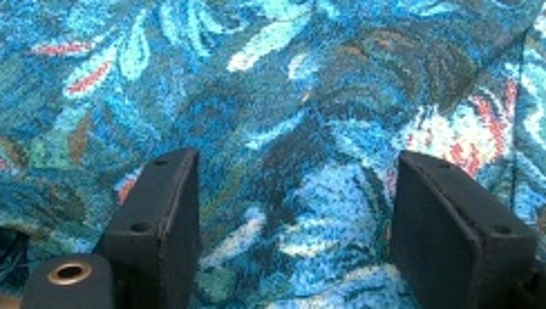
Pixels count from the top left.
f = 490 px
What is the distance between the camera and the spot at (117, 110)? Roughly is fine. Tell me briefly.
10 cm or so.

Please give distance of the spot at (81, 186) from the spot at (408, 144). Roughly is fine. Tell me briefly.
~6 cm

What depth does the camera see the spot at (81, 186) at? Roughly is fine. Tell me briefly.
Close to 10 cm.

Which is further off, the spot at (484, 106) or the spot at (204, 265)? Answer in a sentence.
I'd go with the spot at (484, 106).

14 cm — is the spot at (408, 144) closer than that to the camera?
Yes

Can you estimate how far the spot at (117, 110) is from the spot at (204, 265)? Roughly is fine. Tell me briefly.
4 cm

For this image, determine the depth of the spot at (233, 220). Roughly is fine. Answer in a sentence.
It's roughly 9 cm from the lens.

